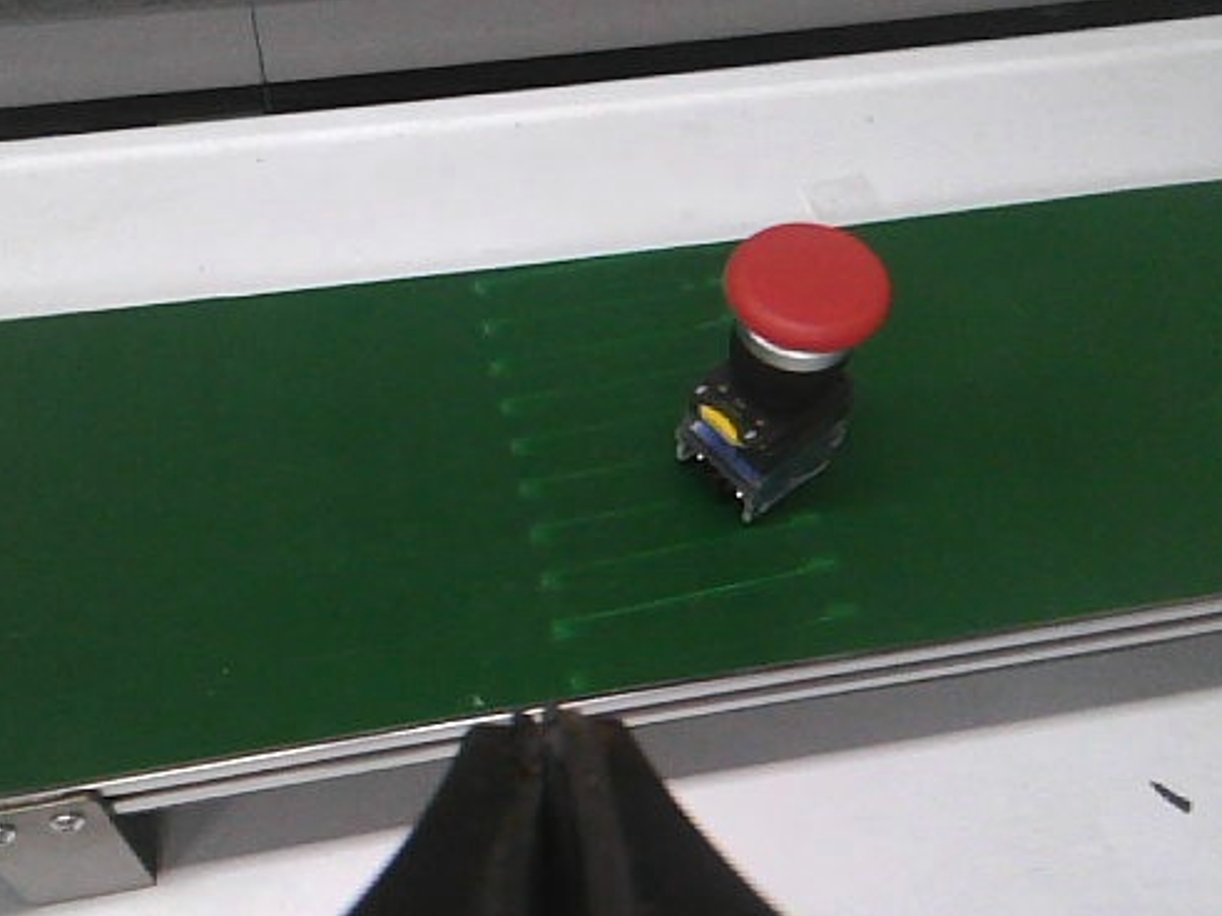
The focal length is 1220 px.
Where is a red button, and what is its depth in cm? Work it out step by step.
Location: (810, 289)
Edge pixels: (725, 288), (889, 288)
Span in the image = 889 − 725 = 164 px
Real span ≈ 3.7 cm
Depth = focal length × real span / span in the image = 1220 × 3.7 / 164 = 27.5 cm
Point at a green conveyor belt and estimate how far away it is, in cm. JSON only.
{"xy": [63, 551], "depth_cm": 32.0}
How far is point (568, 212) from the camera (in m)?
0.49
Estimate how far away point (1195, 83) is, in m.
0.55
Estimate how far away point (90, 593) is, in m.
0.31
